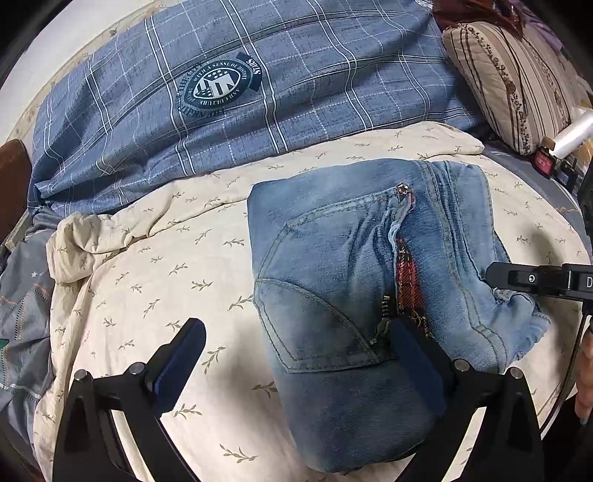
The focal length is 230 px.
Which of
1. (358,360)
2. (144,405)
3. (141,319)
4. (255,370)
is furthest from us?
(141,319)

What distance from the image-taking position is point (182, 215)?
29.9 centimetres

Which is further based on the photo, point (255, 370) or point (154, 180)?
point (154, 180)

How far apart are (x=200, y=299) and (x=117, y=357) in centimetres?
11.8

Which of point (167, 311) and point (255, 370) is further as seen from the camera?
point (167, 311)

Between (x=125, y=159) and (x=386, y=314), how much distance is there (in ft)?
1.42

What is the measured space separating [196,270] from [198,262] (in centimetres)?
1.0

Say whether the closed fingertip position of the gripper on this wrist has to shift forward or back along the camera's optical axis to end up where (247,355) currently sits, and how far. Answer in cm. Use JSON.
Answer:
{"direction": "forward", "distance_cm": 2.2}

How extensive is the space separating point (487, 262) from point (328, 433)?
165 mm

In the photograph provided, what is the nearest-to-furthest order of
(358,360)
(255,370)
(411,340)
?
(411,340) → (358,360) → (255,370)

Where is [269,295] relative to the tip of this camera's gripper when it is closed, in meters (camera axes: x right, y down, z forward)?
(-0.016, -0.009, 0.010)

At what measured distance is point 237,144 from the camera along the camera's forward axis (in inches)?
13.10

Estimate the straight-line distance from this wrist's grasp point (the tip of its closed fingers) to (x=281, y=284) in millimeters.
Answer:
20

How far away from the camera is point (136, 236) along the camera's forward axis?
0.29 metres

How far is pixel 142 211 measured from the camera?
1.062ft

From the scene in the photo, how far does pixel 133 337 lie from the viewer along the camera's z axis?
0.18 m

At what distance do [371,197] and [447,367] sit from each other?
0.12 meters

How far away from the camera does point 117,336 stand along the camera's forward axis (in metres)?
0.18

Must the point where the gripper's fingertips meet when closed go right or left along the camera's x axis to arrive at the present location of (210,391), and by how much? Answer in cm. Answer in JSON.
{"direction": "left", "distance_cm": 6.2}

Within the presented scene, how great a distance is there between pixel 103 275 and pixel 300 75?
17.82 inches

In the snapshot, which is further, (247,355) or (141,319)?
(141,319)

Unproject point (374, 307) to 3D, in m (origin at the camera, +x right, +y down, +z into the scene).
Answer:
(0.042, 0.028, 0.115)

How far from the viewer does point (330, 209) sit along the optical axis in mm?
157

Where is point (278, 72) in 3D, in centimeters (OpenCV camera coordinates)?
(-2.9, -30.8, 29.4)

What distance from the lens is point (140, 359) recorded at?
159 millimetres

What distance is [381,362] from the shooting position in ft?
0.33

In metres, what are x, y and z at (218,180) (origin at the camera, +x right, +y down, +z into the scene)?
(-0.121, -0.117, 0.331)
